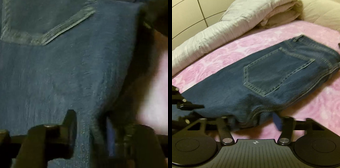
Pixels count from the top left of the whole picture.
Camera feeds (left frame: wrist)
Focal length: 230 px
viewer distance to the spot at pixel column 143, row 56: 0.208 m
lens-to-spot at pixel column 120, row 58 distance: 0.175 m
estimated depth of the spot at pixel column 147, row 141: 0.090 m
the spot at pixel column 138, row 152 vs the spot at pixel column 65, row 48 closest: the spot at pixel column 138, row 152
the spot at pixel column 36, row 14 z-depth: 0.287 m
